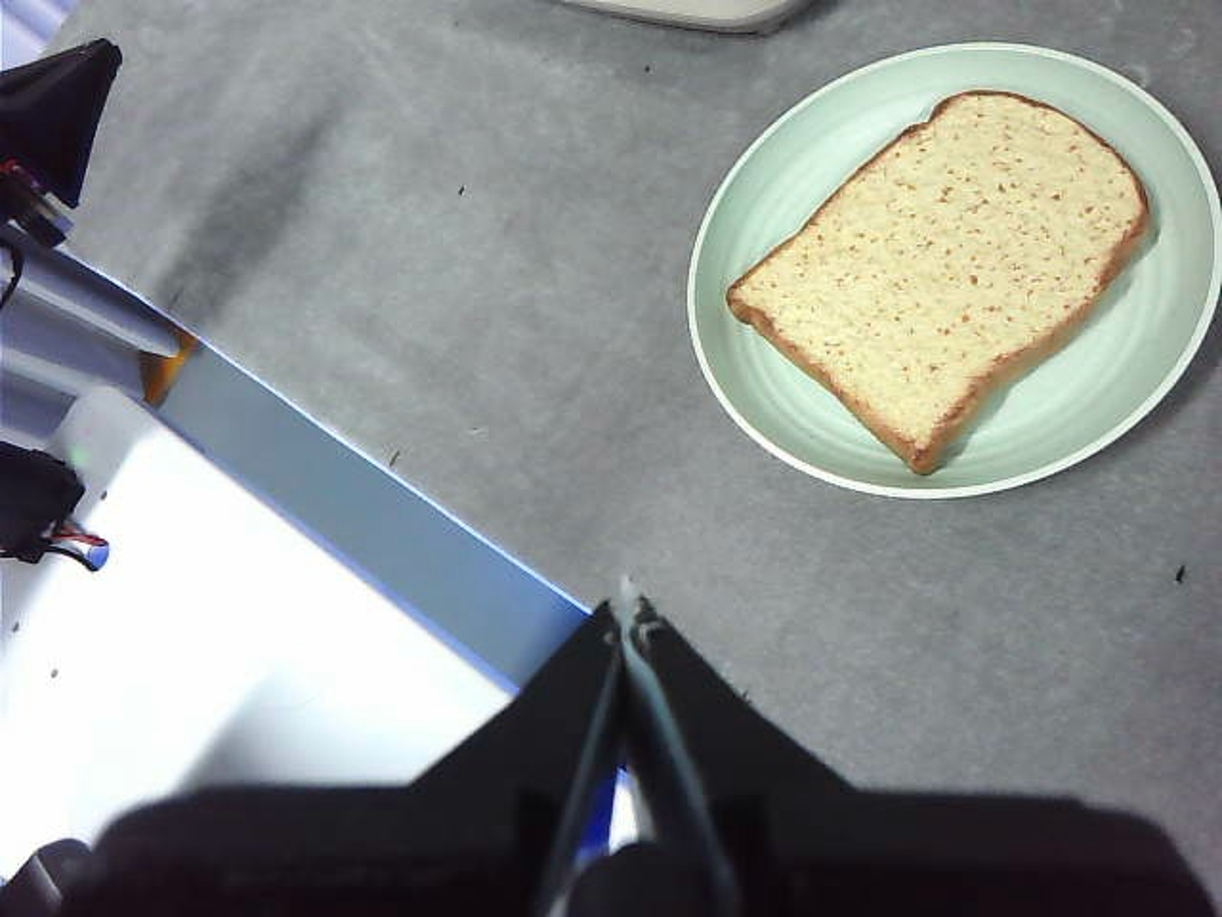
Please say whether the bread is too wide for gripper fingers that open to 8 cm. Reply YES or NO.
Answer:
YES
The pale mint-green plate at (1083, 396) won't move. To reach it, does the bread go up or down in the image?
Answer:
Down
